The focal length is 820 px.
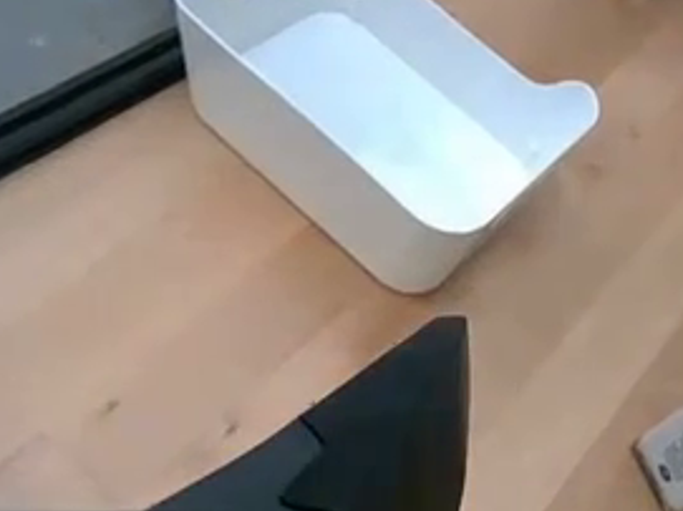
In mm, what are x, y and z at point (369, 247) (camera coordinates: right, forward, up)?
(15, 416, 4)

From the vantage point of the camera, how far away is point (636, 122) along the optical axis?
52.4cm

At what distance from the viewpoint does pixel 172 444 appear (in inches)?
14.98

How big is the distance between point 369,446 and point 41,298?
35.9 centimetres

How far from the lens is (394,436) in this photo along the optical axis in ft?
0.243

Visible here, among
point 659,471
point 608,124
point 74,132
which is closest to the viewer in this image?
point 659,471

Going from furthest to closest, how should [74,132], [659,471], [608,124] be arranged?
[608,124], [74,132], [659,471]

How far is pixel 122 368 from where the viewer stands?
0.394 meters

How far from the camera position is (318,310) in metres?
0.422

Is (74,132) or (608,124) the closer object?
(74,132)

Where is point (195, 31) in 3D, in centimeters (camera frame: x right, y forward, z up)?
(-6.6, 40.4, 10.6)

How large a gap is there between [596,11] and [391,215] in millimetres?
298

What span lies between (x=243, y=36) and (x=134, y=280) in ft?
0.510

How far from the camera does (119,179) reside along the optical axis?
44.2 centimetres

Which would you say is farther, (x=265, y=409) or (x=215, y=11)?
(x=215, y=11)

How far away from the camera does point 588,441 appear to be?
16.01 inches

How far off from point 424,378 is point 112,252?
1.166 feet

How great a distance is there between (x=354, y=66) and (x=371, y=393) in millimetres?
437

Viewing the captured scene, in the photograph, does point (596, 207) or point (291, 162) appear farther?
point (596, 207)

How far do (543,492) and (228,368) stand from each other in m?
0.161

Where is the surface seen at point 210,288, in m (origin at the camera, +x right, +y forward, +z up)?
(-0.060, 0.420, -0.015)

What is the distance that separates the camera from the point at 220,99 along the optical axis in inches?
17.00

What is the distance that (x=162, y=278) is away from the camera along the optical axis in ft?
1.373
